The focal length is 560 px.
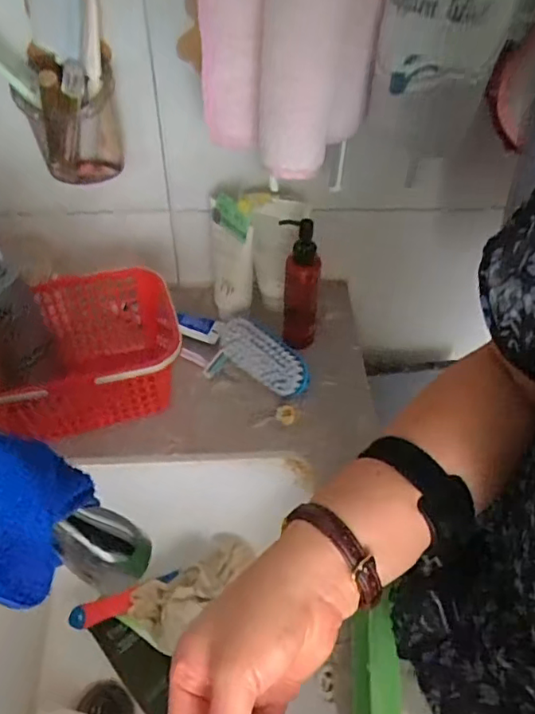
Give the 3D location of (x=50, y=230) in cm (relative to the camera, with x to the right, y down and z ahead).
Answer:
(-26.5, -15.4, 69.0)

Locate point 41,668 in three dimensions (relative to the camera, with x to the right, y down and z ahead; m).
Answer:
(-0.239, 0.330, 0.598)

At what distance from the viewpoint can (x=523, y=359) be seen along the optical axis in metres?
0.30

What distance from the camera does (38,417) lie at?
597 mm

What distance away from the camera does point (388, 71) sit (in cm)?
44.9

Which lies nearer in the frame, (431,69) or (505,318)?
(505,318)

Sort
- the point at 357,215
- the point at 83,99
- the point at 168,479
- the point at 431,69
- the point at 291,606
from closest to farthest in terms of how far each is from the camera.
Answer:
1. the point at 291,606
2. the point at 431,69
3. the point at 83,99
4. the point at 168,479
5. the point at 357,215

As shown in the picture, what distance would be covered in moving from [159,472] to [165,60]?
1.420 ft

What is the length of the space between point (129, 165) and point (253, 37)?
263mm

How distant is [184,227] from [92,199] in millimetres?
116

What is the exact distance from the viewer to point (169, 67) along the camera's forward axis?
0.58 meters

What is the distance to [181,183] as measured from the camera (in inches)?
27.73

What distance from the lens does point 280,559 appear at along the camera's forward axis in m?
0.29

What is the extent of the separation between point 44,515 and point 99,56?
43.3cm

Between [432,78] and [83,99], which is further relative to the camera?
[83,99]

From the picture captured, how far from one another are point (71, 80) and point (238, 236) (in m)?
0.23

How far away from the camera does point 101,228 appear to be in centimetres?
71.2

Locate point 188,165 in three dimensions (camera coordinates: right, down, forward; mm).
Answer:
(-95, -229, 674)

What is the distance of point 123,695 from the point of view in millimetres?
590

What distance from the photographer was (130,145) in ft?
2.07

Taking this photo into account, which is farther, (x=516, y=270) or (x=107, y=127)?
(x=107, y=127)

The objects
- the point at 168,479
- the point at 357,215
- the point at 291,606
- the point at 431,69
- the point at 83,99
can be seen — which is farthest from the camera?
the point at 357,215

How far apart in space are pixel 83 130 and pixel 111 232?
17.9 centimetres
